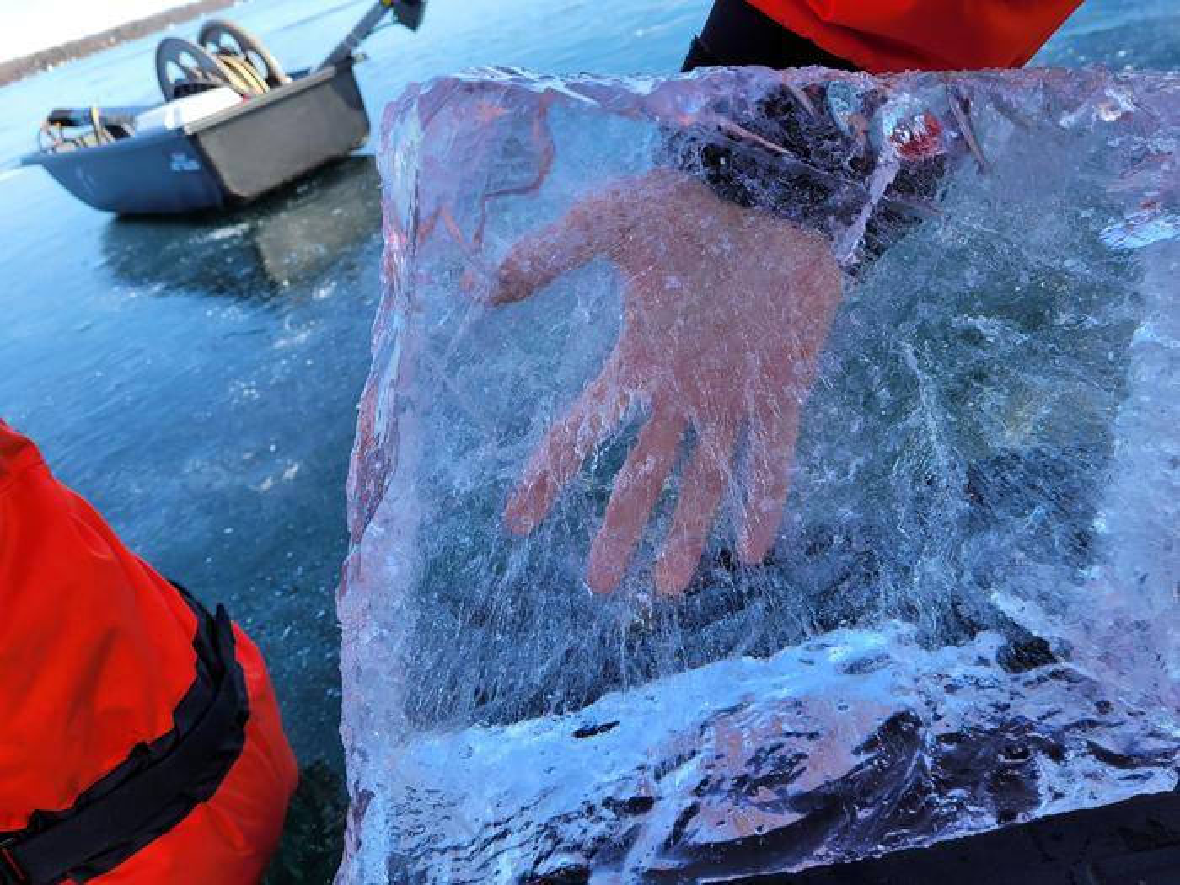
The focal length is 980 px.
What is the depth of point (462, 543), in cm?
43.4
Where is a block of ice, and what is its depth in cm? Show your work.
Position in the image: (730, 400)
Edge pixels: (353, 757), (1175, 184)
Apparent size = √((1175 − 353)² + (757 − 184)²) = 1002 px
Real size ≈ 42.0 cm
Depth = focal length × real size ÷ apparent size = 980 × 42.0 ÷ 1002 = 41.1 cm
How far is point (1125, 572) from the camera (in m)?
0.376
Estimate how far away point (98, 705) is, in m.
0.352
